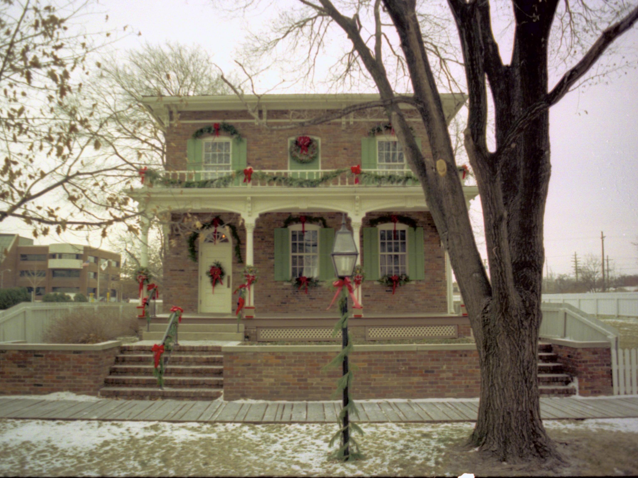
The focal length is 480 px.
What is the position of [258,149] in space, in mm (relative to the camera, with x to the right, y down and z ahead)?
(-1843, -2747, 14786)

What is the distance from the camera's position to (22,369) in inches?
336

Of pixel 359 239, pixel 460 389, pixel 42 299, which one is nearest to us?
pixel 460 389

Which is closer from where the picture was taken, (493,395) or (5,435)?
(493,395)

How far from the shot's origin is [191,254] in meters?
14.4

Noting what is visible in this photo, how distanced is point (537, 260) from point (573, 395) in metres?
4.42

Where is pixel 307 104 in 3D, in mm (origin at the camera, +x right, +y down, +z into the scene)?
(-347, -4052, 14552)

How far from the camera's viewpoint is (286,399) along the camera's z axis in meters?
8.23

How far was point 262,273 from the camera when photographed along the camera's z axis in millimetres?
14397

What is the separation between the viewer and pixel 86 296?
1633 inches

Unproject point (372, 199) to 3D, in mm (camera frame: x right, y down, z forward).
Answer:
(1471, -1098, 13360)

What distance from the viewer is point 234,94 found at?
1553 centimetres

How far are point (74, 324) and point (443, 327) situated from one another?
27.9ft

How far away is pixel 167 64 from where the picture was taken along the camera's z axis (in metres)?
21.5

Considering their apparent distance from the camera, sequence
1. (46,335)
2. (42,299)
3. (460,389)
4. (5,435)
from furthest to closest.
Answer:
(42,299), (46,335), (460,389), (5,435)

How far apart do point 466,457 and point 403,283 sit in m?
9.26

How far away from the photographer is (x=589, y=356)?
8.54 m

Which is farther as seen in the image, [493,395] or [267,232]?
[267,232]

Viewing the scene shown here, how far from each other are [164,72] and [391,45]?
1624 centimetres

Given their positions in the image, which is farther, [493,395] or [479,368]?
[479,368]

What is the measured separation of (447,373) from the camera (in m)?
8.42

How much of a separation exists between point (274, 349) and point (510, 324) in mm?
4328

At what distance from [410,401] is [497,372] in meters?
3.25
